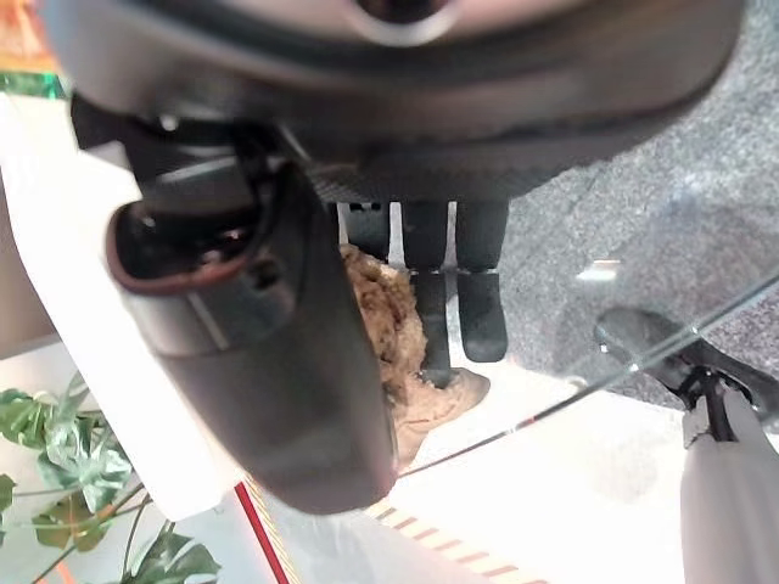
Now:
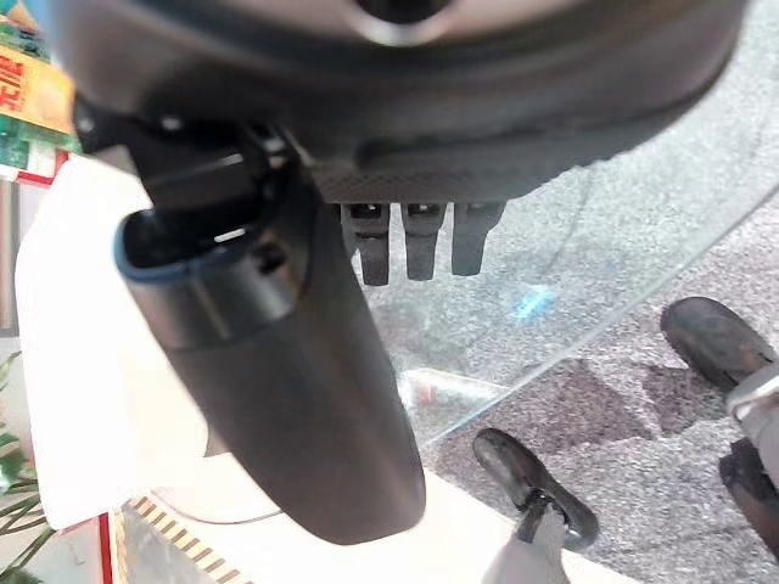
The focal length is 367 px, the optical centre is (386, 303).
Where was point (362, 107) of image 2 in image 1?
on the gripper
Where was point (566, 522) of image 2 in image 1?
[747, 398]
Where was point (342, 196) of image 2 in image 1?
on the gripper
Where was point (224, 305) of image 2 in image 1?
on the gripper
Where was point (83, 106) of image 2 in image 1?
on the gripper
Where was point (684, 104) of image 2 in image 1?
on the gripper
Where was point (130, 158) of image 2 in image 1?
on the gripper
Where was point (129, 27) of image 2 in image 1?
on the gripper
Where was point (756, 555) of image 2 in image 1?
out of view
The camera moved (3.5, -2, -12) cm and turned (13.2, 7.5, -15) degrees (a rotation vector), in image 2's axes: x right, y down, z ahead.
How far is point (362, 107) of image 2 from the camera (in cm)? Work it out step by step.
Match in image 1: it moves with the camera, so can't triangulate
Estimated depth ~ 5.1 cm
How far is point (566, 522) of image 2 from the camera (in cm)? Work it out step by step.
Match in image 1: (747, 398)
Lens distortion: small
Corrected for the turn = (747, 398) rotated by (-13.2, -7.5, 15) degrees = (651, 567)
Parallax in x = 651 - 566 = 85 px
Pixels from centre = 651 - 386 = 265 px
Depth = (focal length * move right - pixels from centre * move ahead) / parallax = (367 * 3.5 - 265 * (-12)) / 85 = (1284.5 - (-3180)) / 85 = 4464.5 / 85 = 52.5 cm
